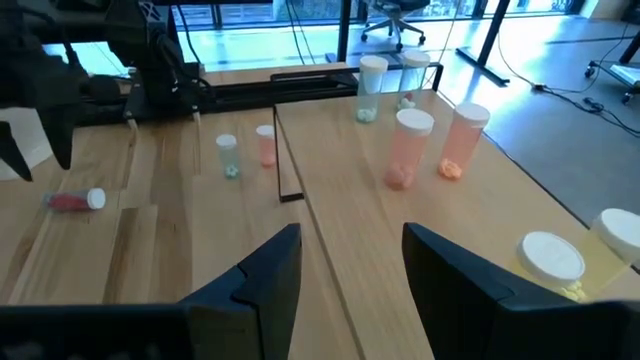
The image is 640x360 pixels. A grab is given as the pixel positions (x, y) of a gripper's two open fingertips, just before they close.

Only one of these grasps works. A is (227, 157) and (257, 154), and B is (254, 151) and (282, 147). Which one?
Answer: B

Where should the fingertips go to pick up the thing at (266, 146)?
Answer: [[250, 150], [284, 145]]

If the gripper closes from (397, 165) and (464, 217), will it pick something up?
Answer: No

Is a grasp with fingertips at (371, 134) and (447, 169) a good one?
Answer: Yes

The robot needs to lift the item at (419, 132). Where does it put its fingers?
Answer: [[375, 144], [437, 160]]

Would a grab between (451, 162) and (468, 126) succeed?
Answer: Yes

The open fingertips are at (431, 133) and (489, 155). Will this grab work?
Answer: Yes

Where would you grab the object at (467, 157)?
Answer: [[431, 133], [490, 152]]

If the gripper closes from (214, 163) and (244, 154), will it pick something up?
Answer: Yes

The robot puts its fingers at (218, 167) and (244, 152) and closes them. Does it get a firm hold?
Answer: Yes

